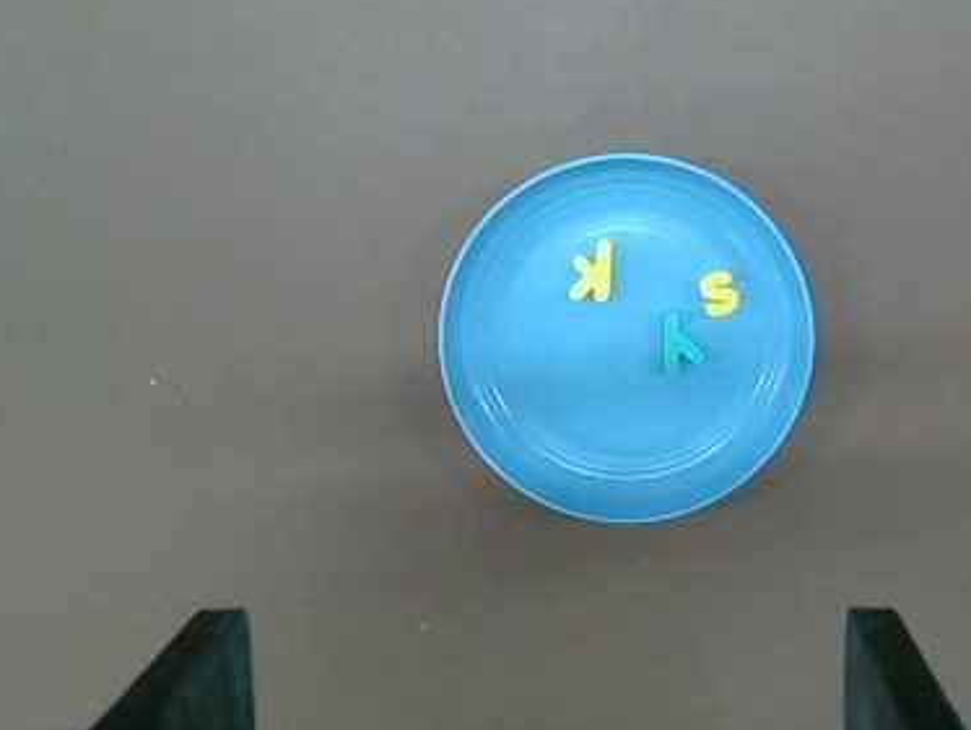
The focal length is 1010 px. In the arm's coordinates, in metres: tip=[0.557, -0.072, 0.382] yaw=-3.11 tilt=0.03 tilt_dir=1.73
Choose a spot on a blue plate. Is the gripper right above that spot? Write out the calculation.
Blue plate: at (626, 318)
Going straight down, the gripper lands at: (593, 279)
Gap right in the picture ~ 0.017 m
Gap up in the picture ~ -0.022 m
Picture right, in the arm's axes = (cos(yaw), sin(yaw)) = (cos(-3.11), sin(-3.11)) = (-1.000, -0.032)
Picture up, in the arm's axes = (-sin(yaw), cos(yaw)) = (0.032, -1.000)
Move = gap right * picture right + gap up * picture up = 0.017 * (-1.000, -0.032) + (-0.022) * (0.032, -1.000) = (-0.018, 0.021) m
Target = tip + move = (0.557, -0.072) + (-0.018, 0.021) = (0.539, -0.051) m
Length of the move = sqrt((-0.018)**2 + 0.021**2) = 0.028 m
Lined up (within 0.02 m)? 0.028 >= 0.02, so no
